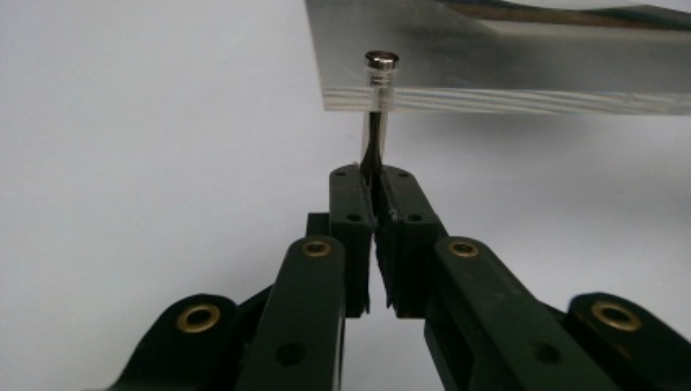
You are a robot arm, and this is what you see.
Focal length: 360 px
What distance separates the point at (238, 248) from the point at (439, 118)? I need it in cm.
Around 15.2cm.
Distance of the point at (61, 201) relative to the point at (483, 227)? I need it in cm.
Around 20.5cm.
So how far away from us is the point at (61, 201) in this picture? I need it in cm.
Around 16.3cm.
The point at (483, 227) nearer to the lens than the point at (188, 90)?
Yes.
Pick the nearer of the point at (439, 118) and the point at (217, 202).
The point at (217, 202).
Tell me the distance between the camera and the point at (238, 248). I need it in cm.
Around 16.0cm.
